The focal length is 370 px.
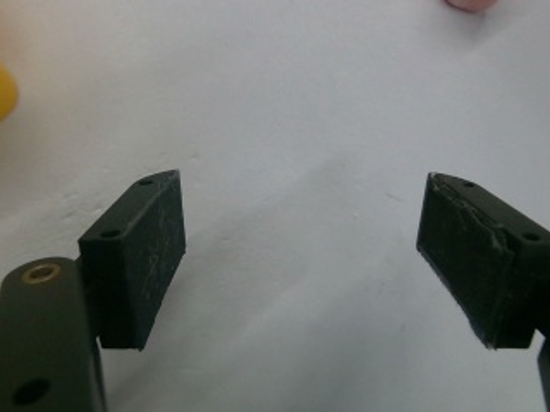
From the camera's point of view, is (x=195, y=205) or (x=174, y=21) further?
(x=174, y=21)

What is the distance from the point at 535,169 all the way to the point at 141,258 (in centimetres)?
17.0

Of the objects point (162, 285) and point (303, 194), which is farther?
point (303, 194)

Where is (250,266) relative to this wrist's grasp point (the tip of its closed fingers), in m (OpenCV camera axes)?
(-0.019, 0.019, 0.016)

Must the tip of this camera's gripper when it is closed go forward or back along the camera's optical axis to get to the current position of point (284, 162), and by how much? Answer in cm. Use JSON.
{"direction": "forward", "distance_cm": 3.2}

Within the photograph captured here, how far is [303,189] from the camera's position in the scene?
14.1 centimetres

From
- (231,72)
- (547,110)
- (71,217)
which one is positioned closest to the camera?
(71,217)

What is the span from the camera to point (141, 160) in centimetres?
13.4

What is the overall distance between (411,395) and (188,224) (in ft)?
0.31

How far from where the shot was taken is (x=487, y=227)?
77mm

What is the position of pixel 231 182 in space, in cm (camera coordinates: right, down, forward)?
(-1.6, -0.8, 13.6)

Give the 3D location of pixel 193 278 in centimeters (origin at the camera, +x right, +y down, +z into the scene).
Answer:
(-2.7, 2.4, 12.3)

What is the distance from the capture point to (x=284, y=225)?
0.441ft

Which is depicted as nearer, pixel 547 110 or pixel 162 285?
pixel 162 285

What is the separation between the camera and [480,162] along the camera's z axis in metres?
0.16

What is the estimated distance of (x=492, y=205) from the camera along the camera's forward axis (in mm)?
83

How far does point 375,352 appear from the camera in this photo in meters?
0.12

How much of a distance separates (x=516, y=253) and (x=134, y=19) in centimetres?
15.9

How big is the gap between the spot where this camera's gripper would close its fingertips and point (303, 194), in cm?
2.9

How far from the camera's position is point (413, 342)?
0.13 meters

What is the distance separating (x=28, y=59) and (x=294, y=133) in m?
0.10

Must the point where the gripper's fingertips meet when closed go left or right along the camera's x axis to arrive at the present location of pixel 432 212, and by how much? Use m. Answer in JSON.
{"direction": "right", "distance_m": 0.031}

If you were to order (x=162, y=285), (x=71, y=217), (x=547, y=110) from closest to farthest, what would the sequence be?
(x=162, y=285), (x=71, y=217), (x=547, y=110)

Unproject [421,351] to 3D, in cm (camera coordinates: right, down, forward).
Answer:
(5.1, 5.0, 12.7)

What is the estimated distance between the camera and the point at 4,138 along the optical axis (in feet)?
0.42

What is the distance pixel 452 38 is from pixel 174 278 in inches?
6.87

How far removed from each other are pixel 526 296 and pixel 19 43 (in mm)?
180
